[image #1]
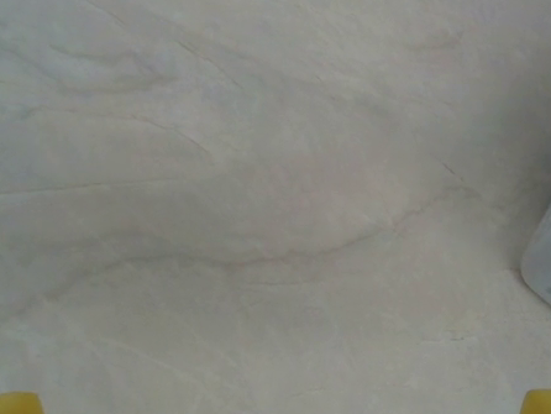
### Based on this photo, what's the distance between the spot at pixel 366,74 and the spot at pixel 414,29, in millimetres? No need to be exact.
73 mm

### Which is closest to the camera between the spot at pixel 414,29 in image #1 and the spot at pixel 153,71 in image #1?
the spot at pixel 153,71 in image #1

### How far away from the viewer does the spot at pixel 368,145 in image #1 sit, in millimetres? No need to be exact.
316 mm

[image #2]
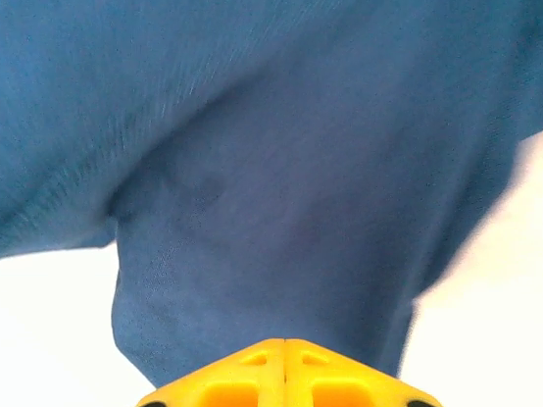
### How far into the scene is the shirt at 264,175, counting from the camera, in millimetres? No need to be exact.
145 mm

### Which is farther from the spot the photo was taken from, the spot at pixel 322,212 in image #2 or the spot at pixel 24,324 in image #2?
the spot at pixel 24,324 in image #2

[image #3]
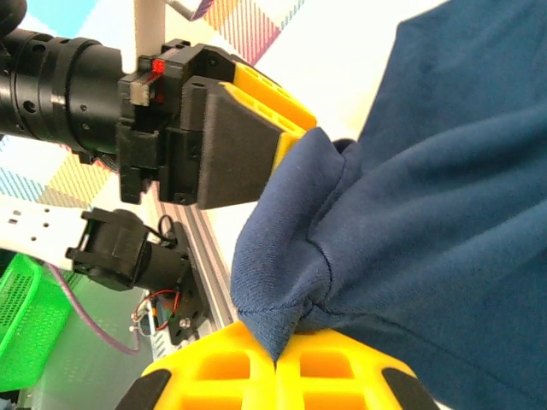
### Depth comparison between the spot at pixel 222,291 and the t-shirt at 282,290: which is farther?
the spot at pixel 222,291

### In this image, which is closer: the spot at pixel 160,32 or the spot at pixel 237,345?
the spot at pixel 237,345

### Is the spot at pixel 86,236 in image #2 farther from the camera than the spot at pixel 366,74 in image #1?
no

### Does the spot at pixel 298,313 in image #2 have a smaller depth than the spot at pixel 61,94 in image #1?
yes

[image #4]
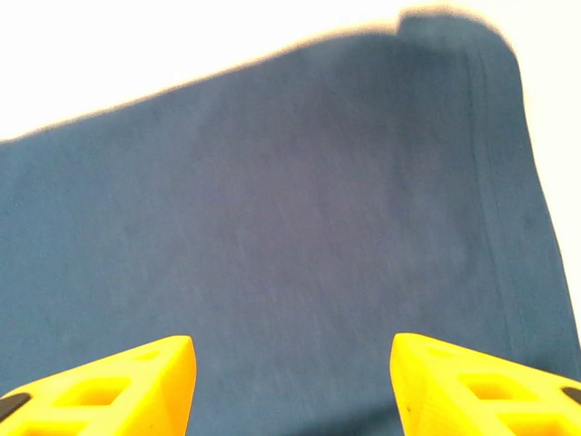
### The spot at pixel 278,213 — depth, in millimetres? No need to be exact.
189 mm

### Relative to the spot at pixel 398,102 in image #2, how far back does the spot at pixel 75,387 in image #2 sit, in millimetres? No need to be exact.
39 mm

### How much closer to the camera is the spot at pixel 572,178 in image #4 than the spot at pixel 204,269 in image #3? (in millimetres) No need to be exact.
292 mm

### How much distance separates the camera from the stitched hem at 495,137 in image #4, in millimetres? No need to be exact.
160 mm

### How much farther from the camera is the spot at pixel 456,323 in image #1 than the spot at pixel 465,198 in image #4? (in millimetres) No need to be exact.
109 mm

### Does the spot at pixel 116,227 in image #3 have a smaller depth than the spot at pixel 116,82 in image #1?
no

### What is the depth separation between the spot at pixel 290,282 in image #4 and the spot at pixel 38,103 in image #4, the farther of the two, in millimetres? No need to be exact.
39 mm

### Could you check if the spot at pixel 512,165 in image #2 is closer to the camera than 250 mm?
yes

